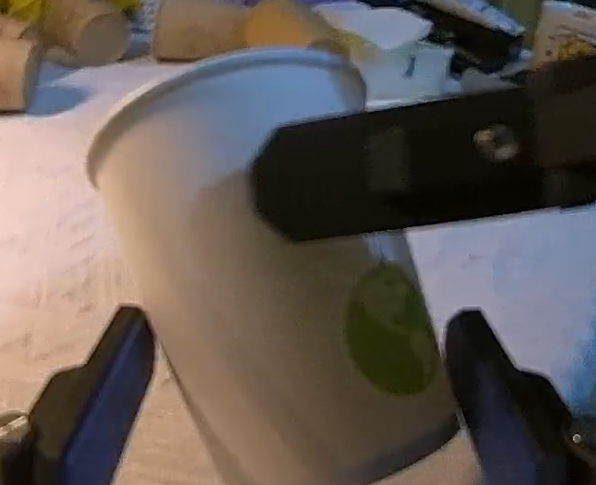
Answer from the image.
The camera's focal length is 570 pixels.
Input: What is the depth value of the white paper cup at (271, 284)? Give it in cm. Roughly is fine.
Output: 10 cm
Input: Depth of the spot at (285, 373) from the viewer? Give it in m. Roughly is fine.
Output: 0.10 m
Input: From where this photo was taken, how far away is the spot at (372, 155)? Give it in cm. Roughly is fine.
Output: 8 cm
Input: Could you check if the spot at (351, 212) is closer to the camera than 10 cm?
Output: yes
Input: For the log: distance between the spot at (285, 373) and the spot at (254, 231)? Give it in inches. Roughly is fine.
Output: 1 in
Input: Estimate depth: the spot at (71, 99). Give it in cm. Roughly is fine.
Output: 41 cm
